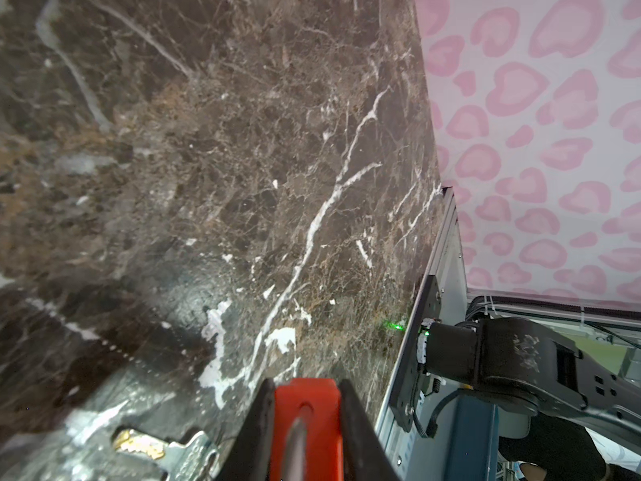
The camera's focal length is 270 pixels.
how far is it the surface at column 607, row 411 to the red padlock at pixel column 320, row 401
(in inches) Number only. 13.7
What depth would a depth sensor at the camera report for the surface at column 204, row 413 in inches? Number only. 5.0
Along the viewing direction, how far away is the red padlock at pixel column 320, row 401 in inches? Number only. 3.2
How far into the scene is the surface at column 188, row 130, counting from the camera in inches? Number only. 4.6
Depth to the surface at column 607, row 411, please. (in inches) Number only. 10.8
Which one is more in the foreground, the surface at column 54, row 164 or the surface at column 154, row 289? surface at column 54, row 164
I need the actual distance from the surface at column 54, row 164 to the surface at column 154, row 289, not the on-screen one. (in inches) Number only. 2.1
